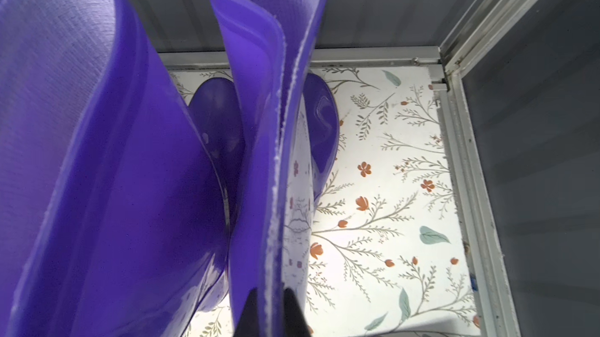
For the glossy purple rubber boot at [55, 257], what's the left/right correction for the gripper? I need it in m.
0.058 meters to the left to line up with the glossy purple rubber boot at [55, 257].
